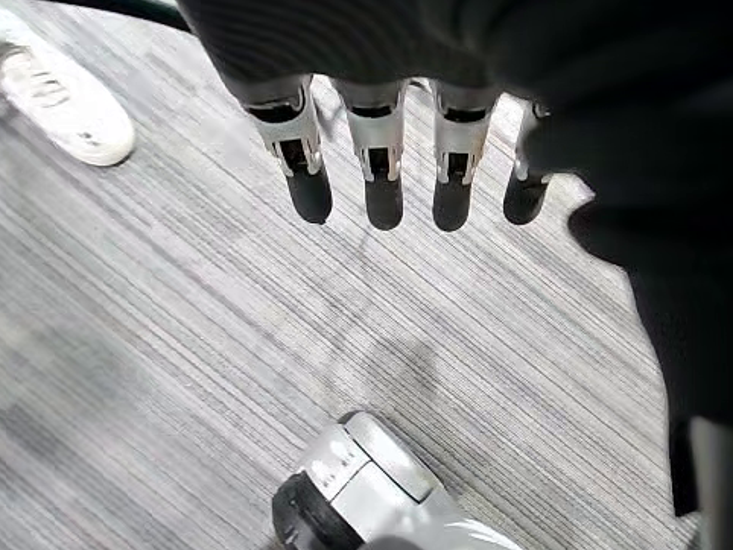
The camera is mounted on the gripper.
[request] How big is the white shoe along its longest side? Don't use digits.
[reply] Twenty-two centimetres.
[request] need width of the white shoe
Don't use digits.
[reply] Nine centimetres.
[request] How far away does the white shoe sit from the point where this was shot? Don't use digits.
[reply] Sixty centimetres.
